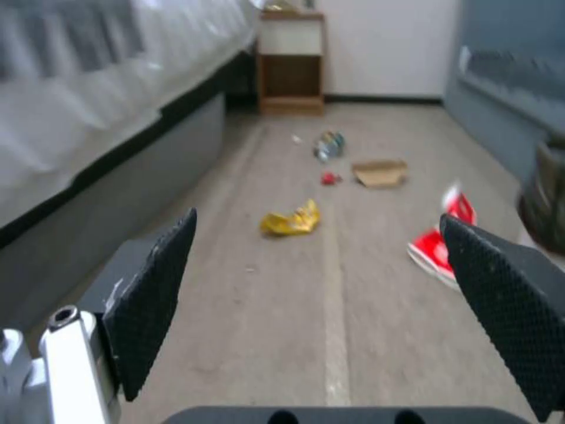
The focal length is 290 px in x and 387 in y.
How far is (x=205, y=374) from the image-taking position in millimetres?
471

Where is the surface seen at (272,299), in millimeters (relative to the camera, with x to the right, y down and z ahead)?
(-22, 131, 617)

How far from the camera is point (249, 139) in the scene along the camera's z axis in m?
1.397

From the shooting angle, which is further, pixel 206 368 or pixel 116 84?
pixel 116 84

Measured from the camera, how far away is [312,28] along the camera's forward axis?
1.552 meters

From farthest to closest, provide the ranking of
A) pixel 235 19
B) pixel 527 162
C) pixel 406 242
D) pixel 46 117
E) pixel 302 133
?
pixel 302 133, pixel 235 19, pixel 527 162, pixel 406 242, pixel 46 117

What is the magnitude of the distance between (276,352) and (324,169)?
717mm

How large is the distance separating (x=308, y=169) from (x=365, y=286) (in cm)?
55.2

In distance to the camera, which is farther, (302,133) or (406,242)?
(302,133)

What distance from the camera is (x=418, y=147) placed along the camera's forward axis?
1.332 m

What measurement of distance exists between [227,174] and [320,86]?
0.855 m

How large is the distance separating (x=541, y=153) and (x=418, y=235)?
0.319 metres

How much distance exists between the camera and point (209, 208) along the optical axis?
0.893 m

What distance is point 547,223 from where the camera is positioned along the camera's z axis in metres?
0.508

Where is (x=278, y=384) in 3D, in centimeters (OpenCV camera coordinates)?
(-0.7, 20.4, 46.9)

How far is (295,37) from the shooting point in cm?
157.7

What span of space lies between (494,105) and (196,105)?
1.254 meters

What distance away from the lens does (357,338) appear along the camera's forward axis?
1.778 feet

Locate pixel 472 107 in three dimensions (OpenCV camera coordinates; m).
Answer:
(0.964, -0.421, 1.452)

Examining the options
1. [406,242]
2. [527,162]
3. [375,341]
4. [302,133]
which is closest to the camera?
[375,341]

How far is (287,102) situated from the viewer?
1.756 metres

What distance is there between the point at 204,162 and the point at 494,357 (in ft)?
3.216

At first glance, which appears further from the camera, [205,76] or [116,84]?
[205,76]
